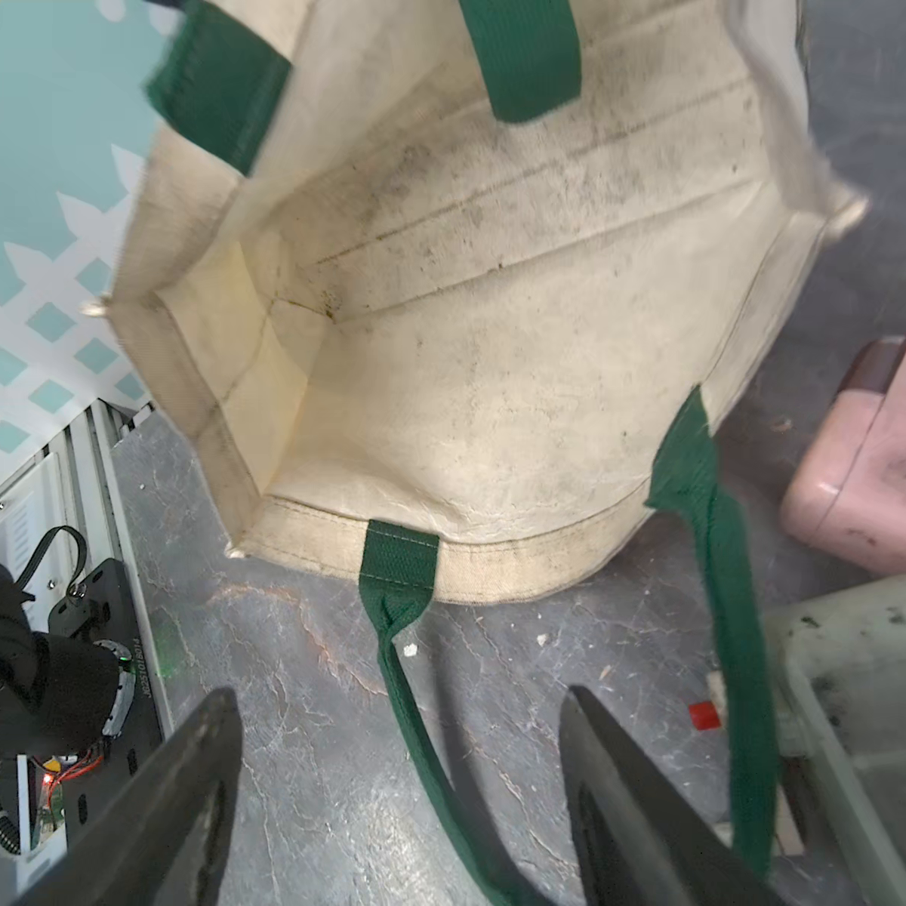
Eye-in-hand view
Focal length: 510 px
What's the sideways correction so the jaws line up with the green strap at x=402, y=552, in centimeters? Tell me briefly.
Approximately 0.3 centimetres left.

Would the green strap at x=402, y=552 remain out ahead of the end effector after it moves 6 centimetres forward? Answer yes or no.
yes

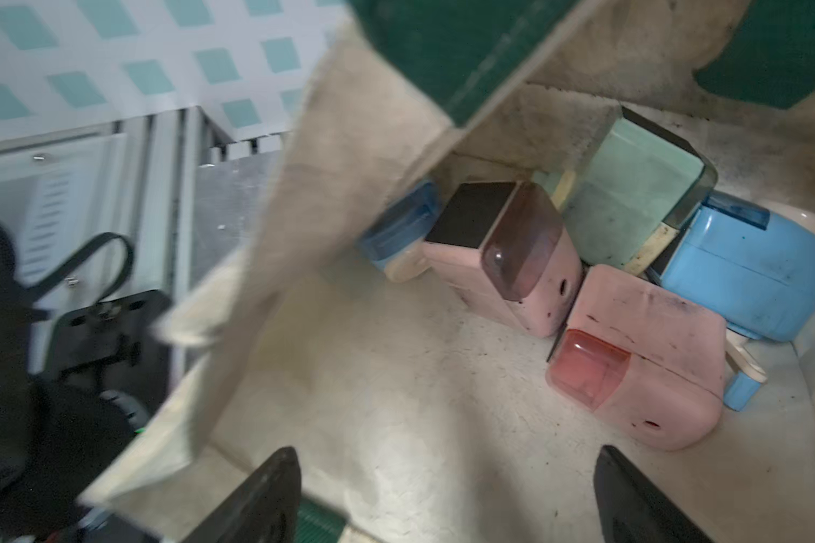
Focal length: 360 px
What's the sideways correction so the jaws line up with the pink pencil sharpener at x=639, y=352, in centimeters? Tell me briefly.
Approximately 9.2 centimetres right.

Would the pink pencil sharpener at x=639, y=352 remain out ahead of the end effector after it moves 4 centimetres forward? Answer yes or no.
yes

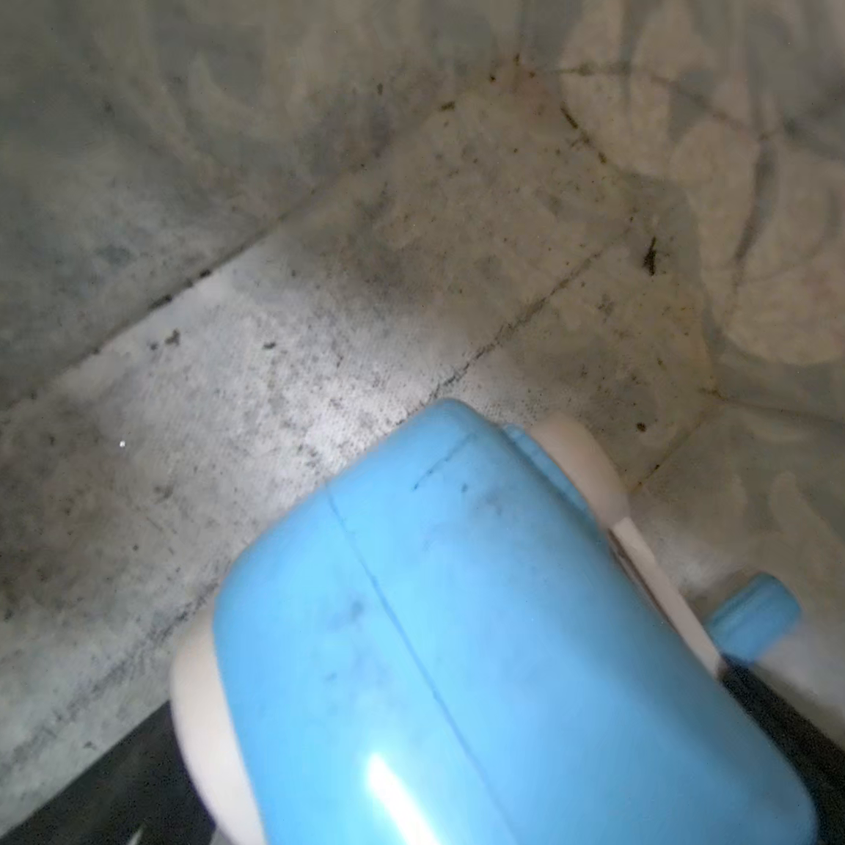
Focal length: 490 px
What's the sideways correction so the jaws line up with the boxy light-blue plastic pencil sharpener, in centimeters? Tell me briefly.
Approximately 0.4 centimetres left.

